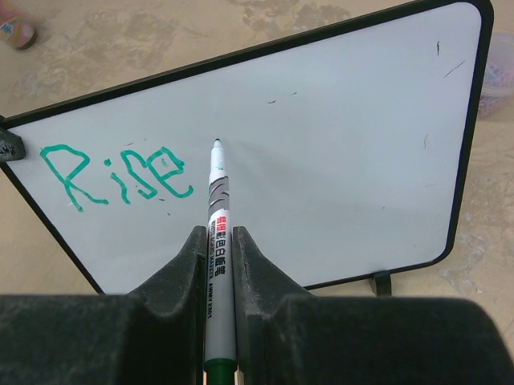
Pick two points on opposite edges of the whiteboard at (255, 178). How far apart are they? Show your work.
Actual span ≈ 29.5 cm
Edges: (57, 233), (475, 118)
Span in the image = √((475 - 57)² + (233 - 118)²) = 434 px
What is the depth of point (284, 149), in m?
0.224
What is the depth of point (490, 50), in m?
0.312
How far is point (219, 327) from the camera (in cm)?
9.8
